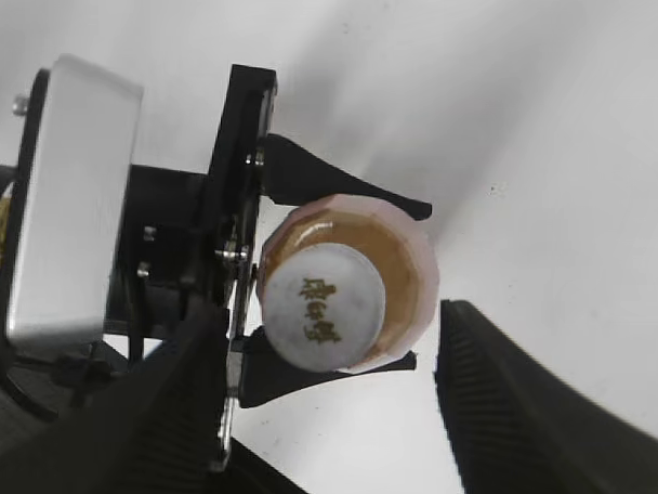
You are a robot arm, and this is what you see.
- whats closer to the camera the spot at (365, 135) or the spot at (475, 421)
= spot at (475, 421)
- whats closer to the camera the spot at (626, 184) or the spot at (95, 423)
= spot at (95, 423)
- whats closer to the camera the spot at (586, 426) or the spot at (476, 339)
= spot at (586, 426)
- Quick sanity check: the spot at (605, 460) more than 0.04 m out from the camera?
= yes
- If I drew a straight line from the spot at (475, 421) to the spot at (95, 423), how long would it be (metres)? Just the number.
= 0.062
